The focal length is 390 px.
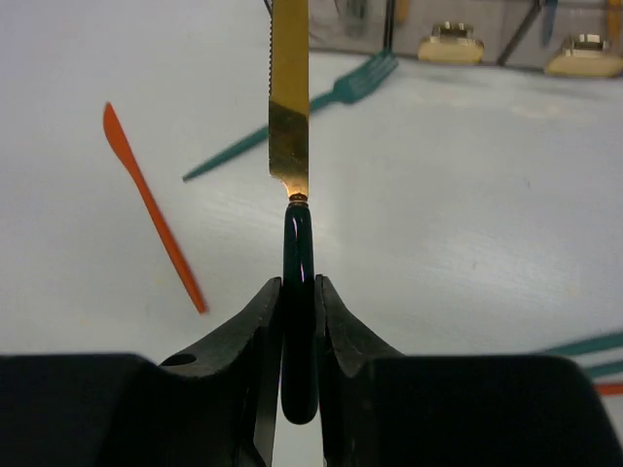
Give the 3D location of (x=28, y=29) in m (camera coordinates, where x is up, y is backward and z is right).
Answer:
(0.181, -0.334, -0.250)

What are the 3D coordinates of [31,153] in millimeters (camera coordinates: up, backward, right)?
(70, -320, -237)

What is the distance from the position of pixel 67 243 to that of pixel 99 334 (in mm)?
78

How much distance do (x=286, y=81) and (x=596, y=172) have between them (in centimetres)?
23.0

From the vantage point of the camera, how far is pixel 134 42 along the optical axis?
1.042 ft

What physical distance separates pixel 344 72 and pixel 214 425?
0.903ft

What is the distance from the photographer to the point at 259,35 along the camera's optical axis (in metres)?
0.302

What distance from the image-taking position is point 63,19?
330 millimetres

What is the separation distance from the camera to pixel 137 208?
0.985 ft

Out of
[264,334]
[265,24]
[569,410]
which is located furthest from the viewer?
[265,24]

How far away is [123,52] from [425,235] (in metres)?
0.287

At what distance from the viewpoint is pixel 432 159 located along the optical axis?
0.272 meters

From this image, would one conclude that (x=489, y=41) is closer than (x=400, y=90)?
Yes

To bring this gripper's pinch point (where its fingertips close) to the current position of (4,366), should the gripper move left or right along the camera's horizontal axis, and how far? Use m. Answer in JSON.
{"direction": "left", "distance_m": 0.022}

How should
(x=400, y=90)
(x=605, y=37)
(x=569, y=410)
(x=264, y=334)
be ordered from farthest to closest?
(x=400, y=90), (x=605, y=37), (x=264, y=334), (x=569, y=410)

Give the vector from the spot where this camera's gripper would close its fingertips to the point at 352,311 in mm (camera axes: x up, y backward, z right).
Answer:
(-33, -119, 33)

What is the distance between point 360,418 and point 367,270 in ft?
0.770

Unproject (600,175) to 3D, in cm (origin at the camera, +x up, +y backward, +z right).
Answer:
(4.1, -25.5, 19.2)

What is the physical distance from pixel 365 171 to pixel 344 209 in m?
0.032

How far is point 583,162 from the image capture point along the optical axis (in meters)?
0.257

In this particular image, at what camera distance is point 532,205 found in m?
0.259

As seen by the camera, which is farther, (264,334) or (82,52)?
(82,52)

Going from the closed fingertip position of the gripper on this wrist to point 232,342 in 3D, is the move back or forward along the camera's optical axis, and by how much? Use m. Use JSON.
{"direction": "back", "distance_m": 0.065}

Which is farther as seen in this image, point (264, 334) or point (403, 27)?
point (403, 27)

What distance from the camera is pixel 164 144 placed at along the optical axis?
0.303 m

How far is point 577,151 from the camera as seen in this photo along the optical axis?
259 mm

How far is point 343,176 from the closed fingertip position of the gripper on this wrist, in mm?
147
